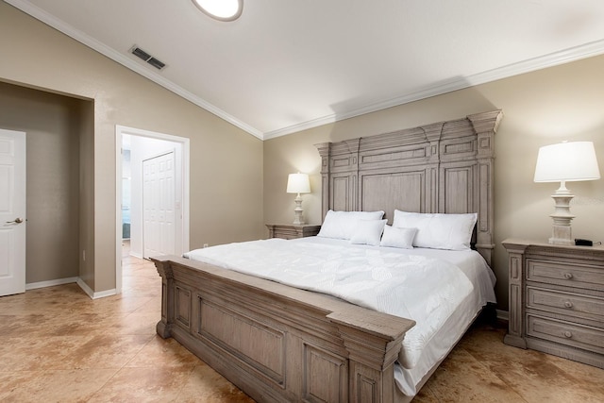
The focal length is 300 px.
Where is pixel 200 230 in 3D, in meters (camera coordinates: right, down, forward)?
(-1.50, 0.43, 4.39)

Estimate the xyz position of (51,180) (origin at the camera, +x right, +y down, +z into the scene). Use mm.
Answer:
(-3384, -280, 4004)

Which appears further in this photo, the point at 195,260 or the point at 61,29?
the point at 61,29

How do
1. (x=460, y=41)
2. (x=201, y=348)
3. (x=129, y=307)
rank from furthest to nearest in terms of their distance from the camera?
(x=129, y=307), (x=460, y=41), (x=201, y=348)

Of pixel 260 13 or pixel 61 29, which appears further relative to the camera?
pixel 61 29

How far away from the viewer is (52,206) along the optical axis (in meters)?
4.02

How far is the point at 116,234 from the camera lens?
3.60 meters

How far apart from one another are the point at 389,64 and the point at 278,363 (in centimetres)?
277

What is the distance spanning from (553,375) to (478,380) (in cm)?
53

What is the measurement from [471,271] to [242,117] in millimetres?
3786

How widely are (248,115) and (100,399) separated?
3.82m

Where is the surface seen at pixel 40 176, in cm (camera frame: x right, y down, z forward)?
(-346, -34, 392)

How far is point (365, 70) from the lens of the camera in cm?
306

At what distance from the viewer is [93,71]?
3426 millimetres

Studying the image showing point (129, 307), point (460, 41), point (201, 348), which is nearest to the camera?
point (201, 348)

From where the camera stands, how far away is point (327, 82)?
11.1ft

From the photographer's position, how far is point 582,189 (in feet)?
7.98

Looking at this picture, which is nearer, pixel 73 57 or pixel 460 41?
pixel 460 41

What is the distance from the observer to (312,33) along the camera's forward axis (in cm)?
271

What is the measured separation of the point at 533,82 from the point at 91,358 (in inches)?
165

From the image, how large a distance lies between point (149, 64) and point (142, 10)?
91 cm

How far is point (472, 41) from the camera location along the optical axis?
97.1 inches

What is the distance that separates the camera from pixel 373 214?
345 cm
